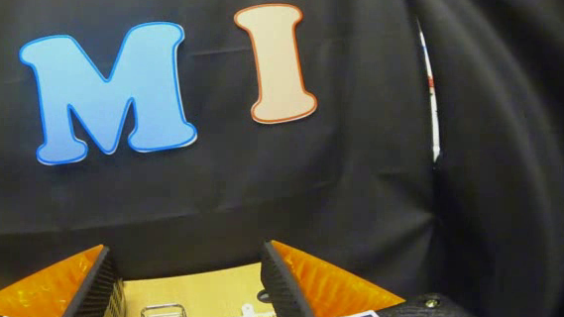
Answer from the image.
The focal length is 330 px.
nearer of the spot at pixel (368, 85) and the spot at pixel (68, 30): the spot at pixel (68, 30)
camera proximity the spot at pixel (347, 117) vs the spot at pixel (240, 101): the spot at pixel (240, 101)
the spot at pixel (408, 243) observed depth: 0.794 meters
